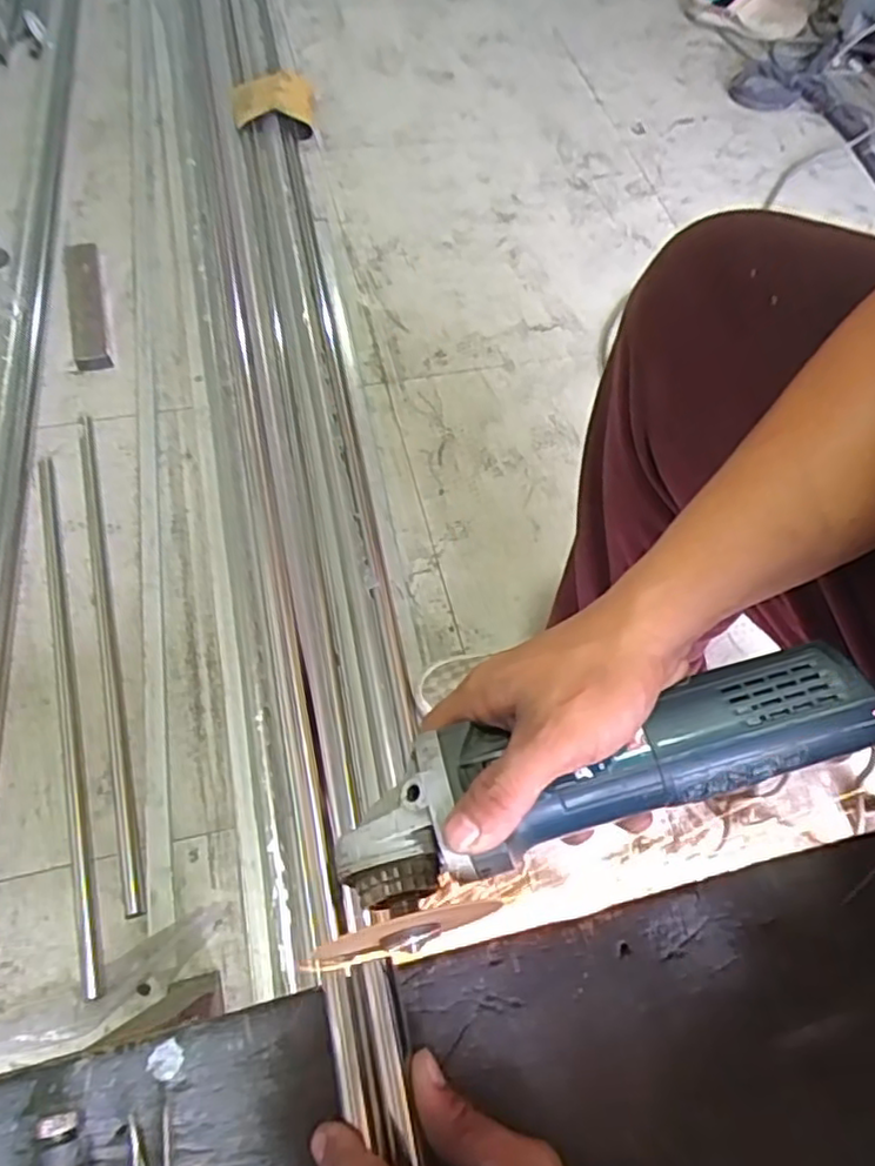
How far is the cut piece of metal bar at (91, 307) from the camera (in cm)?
114.2
